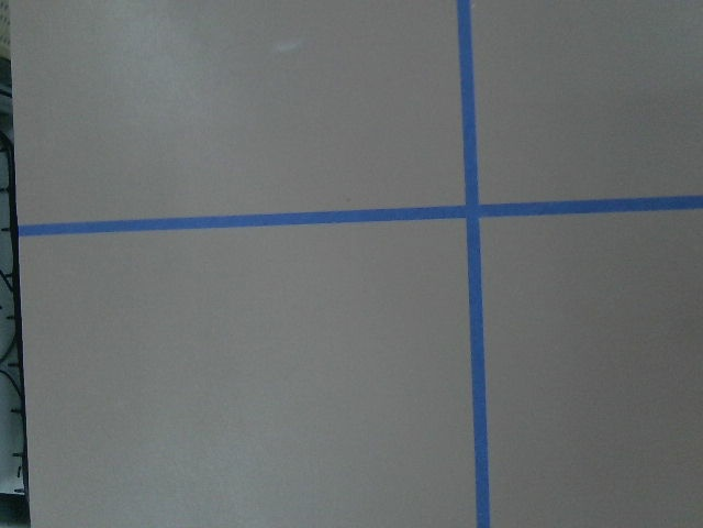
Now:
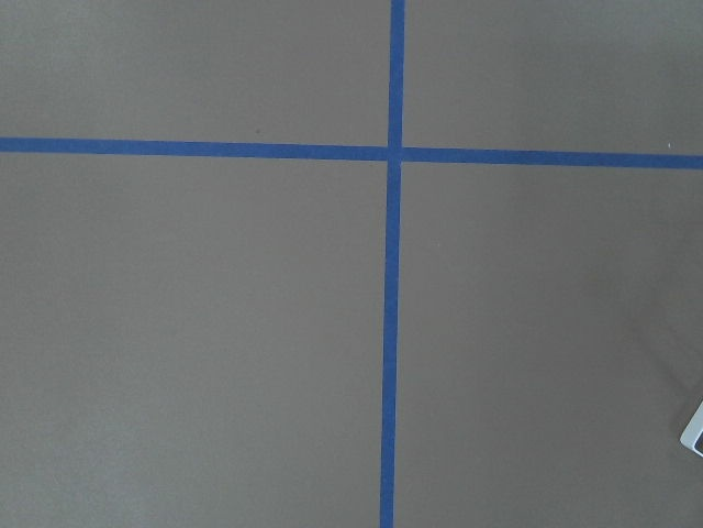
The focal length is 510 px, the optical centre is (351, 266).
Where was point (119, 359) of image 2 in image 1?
[237, 402]
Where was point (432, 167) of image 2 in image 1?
[509, 221]
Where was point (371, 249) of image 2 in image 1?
[455, 300]
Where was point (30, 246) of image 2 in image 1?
[164, 308]
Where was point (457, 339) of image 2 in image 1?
[544, 384]
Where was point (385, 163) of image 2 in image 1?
[464, 220]
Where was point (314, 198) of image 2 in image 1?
[399, 256]
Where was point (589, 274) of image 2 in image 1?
[680, 318]
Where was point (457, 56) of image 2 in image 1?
[528, 116]
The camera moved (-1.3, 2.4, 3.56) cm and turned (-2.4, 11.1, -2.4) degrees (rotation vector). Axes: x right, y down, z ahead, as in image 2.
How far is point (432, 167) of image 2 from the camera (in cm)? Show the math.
In image 1: (509, 221)
Lens distortion: small
With the camera's turn undone = (509, 221) rotated by (2.4, -11.1, 2.4) degrees = (408, 206)
Shift in y = 206 - 167 = 39 px
Pixels from centre = 206 - 266 = -60 px
Depth = (focal length * move down - pixels from centre * move ahead) / shift = (510 * 2.4 - (-60) * 3.56) / 39 = (1224 - (-213.6)) / 39 = 1437.6 / 39 = 36.9 cm
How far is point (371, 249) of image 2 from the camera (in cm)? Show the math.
In image 1: (455, 300)
Lens distortion: small
With the camera's turn undone = (455, 300) rotated by (2.4, -11.1, 2.4) degrees = (354, 280)
Shift in y = 280 - 249 = 31 px
Pixels from centre = 280 - 266 = 14 px
Depth = (focal length * move down - pixels from centre * move ahead) / shift = (510 * 2.4 - 14 * 3.56) / 31 = (1224 - 49.84) / 31 = 1174.16 / 31 = 37.9 cm
